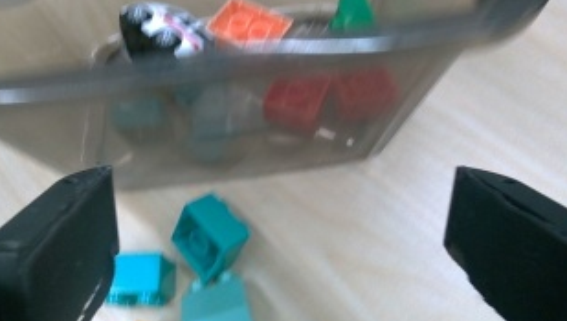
Question: how much behind pixel <455, 268> is pixel <454, 103>
Measure in cm.
Answer: Estimated 4.3 centimeters.

Question: From the camera, how far is pixel <400, 55>? Measure in cm.
Answer: It's 12.1 centimeters away.

Question: What's the length of the vector from pixel <520, 8> to pixel <322, 228>? Measure in cm.
Answer: I get 14.2 centimeters.

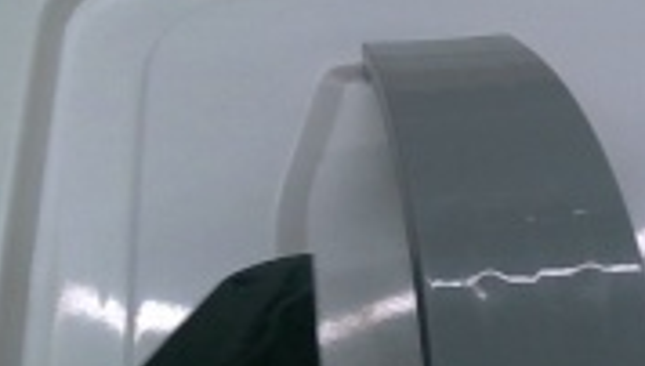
Question: From the camera, how far is pixel <632, 288>? Measure in cm.
Answer: It's 7.9 centimeters away.

Question: What's the length of the vector from pixel <436, 77> to pixel <302, 139>? Measure in cm.
Answer: I get 4.6 centimeters.

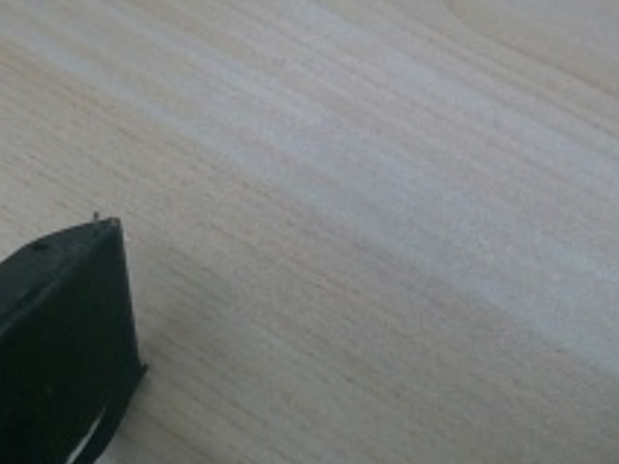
Question: From the camera, how far is pixel <239, 447>? Measure in cm.
Answer: It's 9.3 centimeters away.

Question: What's the length of the vector from pixel <500, 418> to pixel <250, 245>? Measure in cm.
Answer: I get 4.7 centimeters.

